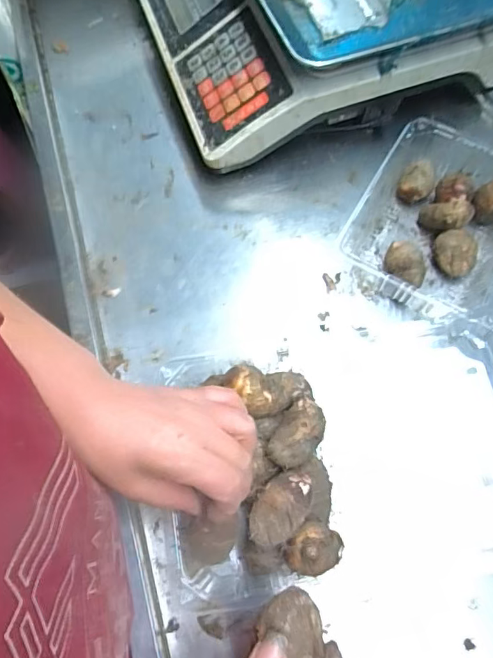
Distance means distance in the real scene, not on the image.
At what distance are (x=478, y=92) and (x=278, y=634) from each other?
0.512m

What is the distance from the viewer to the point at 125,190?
0.483 meters

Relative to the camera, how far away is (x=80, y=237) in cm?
45.8

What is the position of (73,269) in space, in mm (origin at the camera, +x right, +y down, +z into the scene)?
(-155, -54, 434)

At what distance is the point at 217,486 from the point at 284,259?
0.792 feet

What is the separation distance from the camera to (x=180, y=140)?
507mm

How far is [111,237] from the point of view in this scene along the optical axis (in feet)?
1.520

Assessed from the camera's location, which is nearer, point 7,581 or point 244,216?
point 7,581

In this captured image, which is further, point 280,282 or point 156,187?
point 156,187

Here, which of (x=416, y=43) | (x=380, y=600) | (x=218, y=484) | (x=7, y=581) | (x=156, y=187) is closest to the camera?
(x=7, y=581)

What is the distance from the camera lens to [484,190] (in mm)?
435

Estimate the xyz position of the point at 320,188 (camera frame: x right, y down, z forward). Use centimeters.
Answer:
(7.4, -14.1, 48.2)

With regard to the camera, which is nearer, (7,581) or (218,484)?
(7,581)

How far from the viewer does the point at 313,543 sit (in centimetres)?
31.3

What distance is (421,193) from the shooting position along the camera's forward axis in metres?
0.452

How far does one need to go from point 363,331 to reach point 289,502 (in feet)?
0.561

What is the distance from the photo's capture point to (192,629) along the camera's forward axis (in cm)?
34.7

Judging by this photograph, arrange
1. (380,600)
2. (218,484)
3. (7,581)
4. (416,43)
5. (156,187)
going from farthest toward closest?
(156,187) > (416,43) > (380,600) > (218,484) > (7,581)

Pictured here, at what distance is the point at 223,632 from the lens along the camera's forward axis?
342 mm

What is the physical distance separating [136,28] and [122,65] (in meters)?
0.057

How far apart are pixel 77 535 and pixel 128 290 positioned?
0.851ft

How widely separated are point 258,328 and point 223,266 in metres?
0.072

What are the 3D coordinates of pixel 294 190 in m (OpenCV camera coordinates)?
(0.048, -0.138, 0.482)
